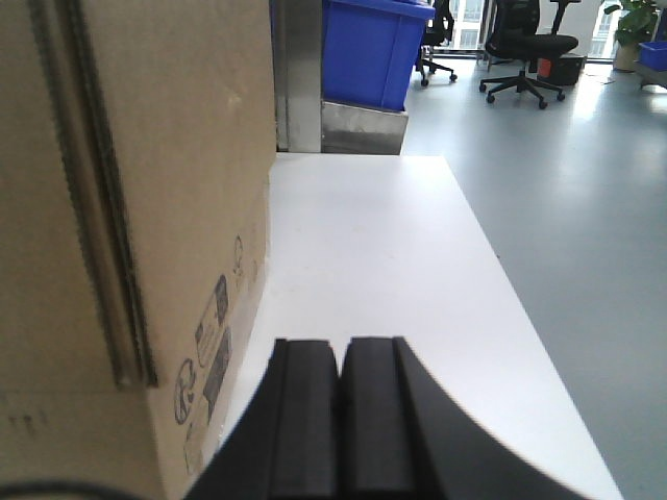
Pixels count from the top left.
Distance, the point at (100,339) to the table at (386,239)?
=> The distance is about 397 millimeters.
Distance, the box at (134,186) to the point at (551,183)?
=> The distance is about 2761 millimeters.
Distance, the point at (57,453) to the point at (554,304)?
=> The distance is about 1760 millimeters.
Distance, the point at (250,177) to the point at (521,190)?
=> The distance is about 2464 millimeters.
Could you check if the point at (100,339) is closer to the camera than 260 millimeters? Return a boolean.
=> true
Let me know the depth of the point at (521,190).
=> That's 2579 millimeters.
